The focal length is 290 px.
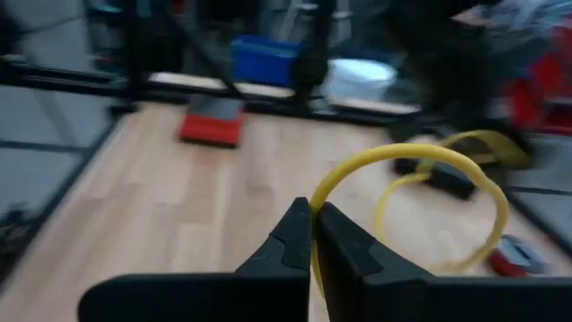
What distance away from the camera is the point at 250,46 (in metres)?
2.057

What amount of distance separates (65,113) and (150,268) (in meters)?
0.390

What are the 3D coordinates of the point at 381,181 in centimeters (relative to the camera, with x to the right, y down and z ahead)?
(17.5, 3.7, 53.1)

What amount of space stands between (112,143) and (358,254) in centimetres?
50.9

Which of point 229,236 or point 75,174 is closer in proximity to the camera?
point 229,236

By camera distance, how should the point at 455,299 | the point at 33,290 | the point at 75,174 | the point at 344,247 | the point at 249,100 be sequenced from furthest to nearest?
the point at 249,100, the point at 75,174, the point at 33,290, the point at 344,247, the point at 455,299

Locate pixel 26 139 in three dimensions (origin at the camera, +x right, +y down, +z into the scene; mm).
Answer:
(-397, -32, 441)

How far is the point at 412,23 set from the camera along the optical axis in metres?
0.301

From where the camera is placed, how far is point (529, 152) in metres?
0.298

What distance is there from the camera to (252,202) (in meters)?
0.420

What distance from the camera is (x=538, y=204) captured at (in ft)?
6.609

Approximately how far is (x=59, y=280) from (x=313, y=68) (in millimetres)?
541

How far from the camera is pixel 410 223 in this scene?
1.469ft

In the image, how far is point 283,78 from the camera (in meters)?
2.096

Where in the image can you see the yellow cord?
(420, 179)

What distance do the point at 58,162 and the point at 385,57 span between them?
108.26 inches

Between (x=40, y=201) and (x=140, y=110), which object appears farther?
(x=140, y=110)

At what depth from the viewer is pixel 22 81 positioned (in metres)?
0.564
